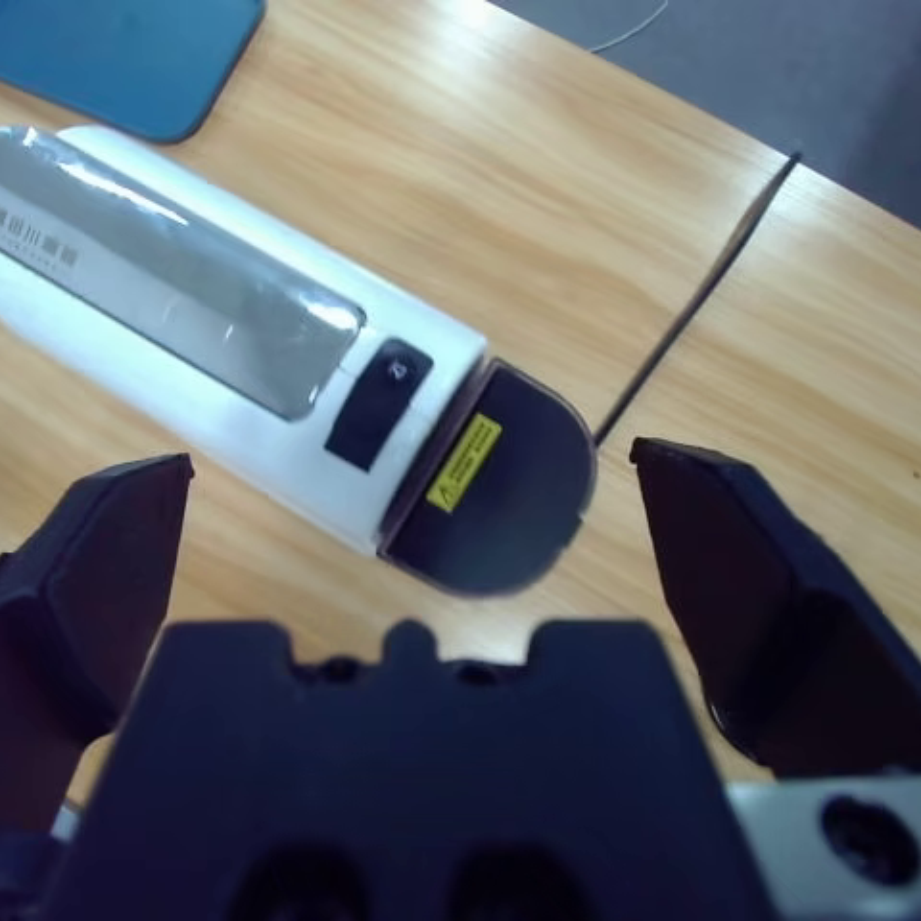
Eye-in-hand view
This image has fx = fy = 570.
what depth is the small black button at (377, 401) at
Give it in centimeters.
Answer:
Along the camera's viewing axis, the small black button at (377, 401) is 20.4 cm out.
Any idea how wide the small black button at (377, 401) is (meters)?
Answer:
The width across the small black button at (377, 401) works out to 0.021 m.
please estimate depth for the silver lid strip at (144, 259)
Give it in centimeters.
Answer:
The range from the camera to the silver lid strip at (144, 259) is 20.9 cm.
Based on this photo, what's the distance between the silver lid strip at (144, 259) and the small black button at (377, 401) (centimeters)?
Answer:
The silver lid strip at (144, 259) and the small black button at (377, 401) are 10.0 cm apart.
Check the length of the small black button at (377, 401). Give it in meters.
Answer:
The maximum extent of the small black button at (377, 401) is roughly 0.048 m.
